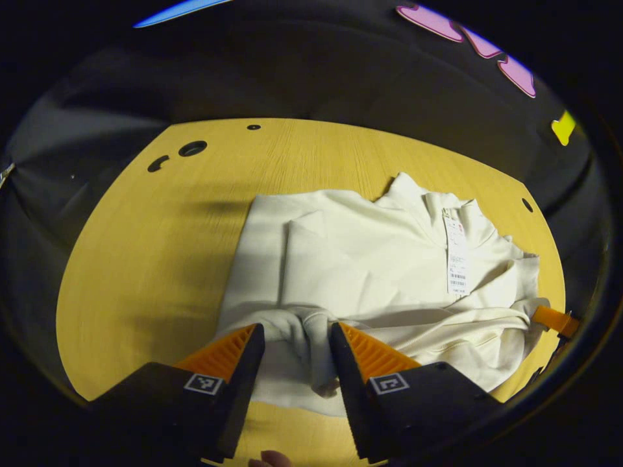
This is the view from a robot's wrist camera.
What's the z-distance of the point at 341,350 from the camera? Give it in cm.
10.1 cm
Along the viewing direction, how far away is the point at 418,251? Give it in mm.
211 mm
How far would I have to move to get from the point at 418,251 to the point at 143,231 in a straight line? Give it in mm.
340 mm
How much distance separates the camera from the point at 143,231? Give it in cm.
20.5 cm
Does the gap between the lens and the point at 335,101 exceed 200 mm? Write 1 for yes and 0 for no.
1
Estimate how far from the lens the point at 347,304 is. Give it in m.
0.170 m
